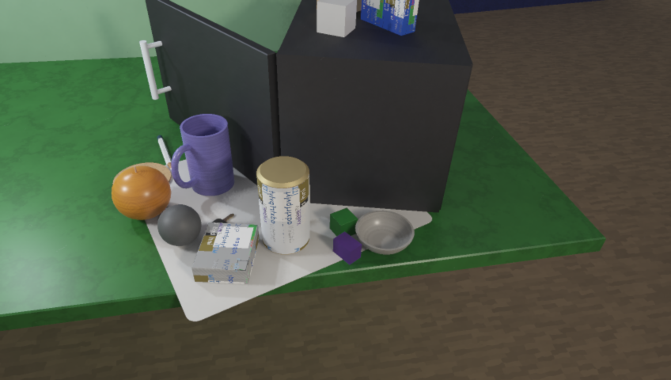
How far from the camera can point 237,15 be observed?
1134mm

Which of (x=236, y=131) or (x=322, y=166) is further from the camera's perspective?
(x=236, y=131)

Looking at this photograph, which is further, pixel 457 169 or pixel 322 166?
pixel 457 169

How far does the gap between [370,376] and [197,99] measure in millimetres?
1081

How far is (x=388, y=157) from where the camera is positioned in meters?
0.665

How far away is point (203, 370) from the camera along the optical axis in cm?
149.1

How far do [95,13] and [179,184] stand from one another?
63.2 centimetres

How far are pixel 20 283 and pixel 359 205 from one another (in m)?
0.462

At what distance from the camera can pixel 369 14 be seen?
68.0 cm

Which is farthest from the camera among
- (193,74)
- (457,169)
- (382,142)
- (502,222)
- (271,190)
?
(457,169)

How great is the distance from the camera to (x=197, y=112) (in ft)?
2.655

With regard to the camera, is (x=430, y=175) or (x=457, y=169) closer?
(x=430, y=175)

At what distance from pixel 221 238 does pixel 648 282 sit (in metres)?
1.867

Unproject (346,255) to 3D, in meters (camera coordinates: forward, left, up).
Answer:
(0.626, -0.014, -0.087)

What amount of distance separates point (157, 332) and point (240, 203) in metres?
1.089

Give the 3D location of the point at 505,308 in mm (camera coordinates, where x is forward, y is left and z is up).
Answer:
(1721, -622, -433)

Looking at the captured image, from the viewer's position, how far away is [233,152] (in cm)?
76.8

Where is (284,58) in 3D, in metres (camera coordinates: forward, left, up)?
(0.587, 0.064, 0.165)

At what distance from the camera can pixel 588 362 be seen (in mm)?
1557

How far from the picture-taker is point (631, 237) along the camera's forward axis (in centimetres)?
204.8

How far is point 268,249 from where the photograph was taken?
0.641m

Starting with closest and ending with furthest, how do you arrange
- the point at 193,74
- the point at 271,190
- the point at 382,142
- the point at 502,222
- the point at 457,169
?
the point at 271,190 → the point at 382,142 → the point at 502,222 → the point at 193,74 → the point at 457,169

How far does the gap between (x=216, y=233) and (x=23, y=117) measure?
55.7 cm
